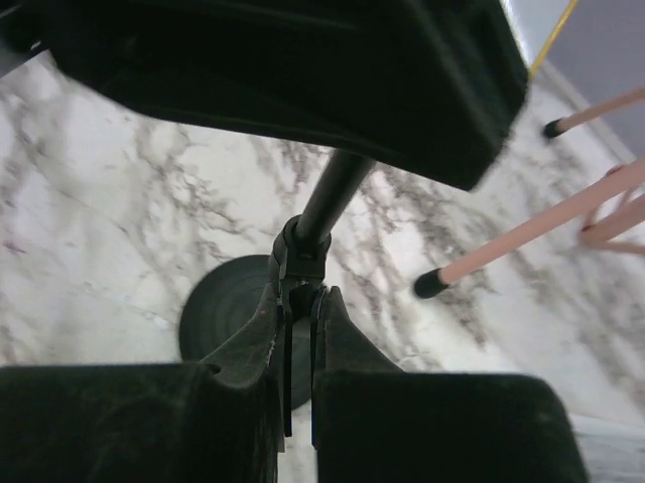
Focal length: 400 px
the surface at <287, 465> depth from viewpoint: 9.5 inches
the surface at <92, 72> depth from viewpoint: 2.9 inches
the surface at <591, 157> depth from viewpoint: 18.9 inches
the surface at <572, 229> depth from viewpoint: 16.1 inches
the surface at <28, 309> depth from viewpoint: 9.8 inches
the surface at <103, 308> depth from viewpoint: 10.2 inches
